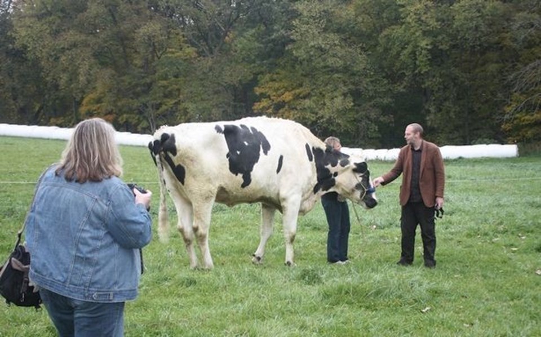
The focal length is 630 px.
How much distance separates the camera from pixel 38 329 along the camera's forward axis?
6.14 metres

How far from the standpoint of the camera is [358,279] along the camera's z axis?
25.7ft

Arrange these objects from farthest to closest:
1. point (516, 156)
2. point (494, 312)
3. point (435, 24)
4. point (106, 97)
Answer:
point (106, 97)
point (435, 24)
point (516, 156)
point (494, 312)

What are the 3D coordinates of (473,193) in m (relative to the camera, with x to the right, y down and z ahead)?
(6.20, 0.75, 19.25)

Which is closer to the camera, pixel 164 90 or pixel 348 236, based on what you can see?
pixel 348 236

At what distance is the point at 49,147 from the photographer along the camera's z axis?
32.1m

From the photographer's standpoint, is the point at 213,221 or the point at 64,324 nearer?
the point at 64,324

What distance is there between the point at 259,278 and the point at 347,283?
128 centimetres

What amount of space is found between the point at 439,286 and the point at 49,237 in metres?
5.40

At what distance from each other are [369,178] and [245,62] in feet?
141

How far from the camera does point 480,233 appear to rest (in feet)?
41.5

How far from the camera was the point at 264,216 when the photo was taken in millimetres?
10805

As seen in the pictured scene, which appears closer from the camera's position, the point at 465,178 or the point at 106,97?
the point at 465,178

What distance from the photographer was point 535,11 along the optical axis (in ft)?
143

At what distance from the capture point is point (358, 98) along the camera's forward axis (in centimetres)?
4925

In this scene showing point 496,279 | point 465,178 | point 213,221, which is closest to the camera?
point 496,279

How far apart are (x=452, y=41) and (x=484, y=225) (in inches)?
1379

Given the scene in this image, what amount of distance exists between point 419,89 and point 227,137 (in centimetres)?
4334

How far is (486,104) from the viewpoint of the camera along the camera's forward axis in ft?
154

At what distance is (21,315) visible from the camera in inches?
263

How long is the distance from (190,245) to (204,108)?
41.2 m

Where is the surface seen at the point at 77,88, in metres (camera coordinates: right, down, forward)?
(-16.51, -6.82, 53.84)

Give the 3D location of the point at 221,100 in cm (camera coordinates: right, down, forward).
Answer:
(-392, -546, 5062)
